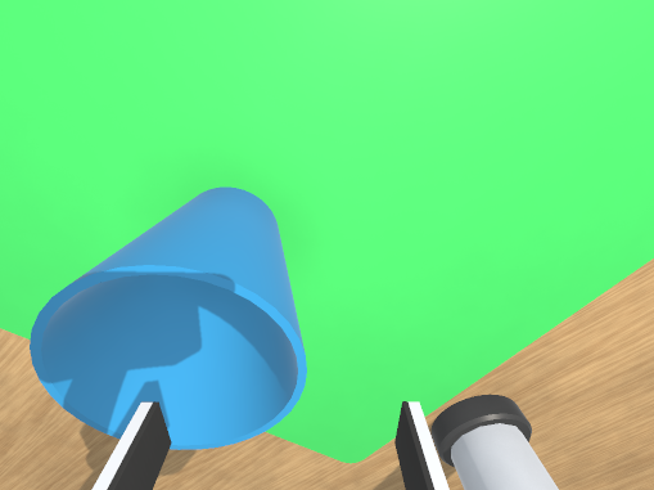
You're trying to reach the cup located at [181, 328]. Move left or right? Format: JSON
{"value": "left"}
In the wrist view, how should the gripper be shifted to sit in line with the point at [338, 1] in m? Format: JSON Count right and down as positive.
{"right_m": 0.022, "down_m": -0.133}
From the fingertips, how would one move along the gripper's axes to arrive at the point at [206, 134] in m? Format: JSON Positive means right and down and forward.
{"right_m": -0.047, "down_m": -0.076, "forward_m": 0.111}
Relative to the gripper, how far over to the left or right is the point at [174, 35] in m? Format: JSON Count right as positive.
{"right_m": -0.054}
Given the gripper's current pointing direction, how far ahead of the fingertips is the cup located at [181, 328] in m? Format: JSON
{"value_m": 0.059}
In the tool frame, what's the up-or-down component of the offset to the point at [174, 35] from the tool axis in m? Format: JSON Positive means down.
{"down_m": -0.120}
